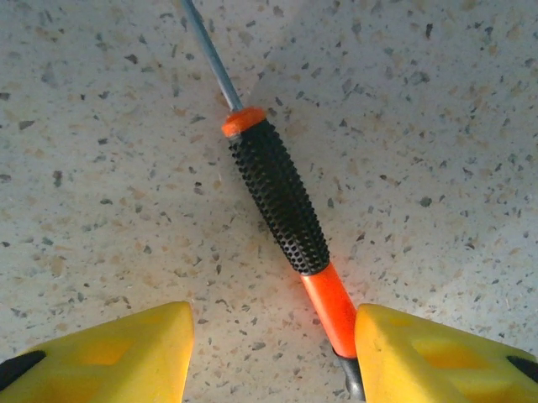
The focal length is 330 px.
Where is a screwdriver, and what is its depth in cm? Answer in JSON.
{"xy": [277, 202], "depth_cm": 8.1}
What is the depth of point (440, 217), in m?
0.103
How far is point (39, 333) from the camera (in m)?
0.093
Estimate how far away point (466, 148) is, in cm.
9.7
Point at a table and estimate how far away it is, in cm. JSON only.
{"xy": [437, 101], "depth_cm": 9.2}
